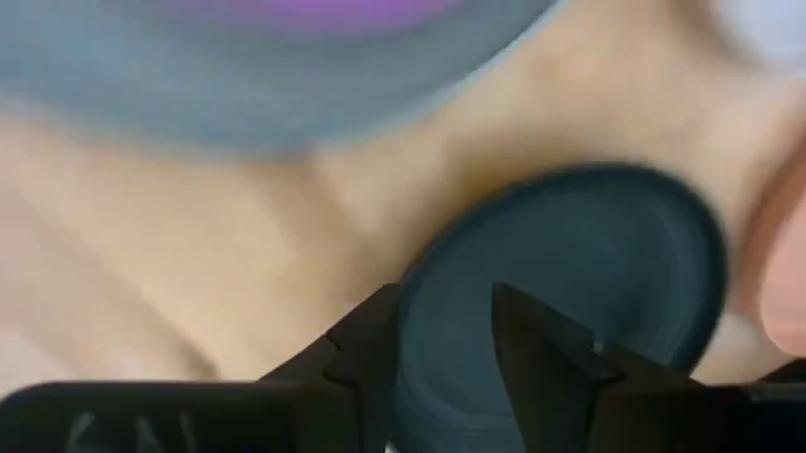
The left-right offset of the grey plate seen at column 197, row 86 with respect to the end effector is 83mm left.
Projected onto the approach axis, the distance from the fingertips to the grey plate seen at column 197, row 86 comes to 55mm.
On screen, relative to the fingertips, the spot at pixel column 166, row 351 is lower.
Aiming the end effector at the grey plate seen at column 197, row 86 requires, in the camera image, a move up.
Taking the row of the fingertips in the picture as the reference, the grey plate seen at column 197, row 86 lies above it.
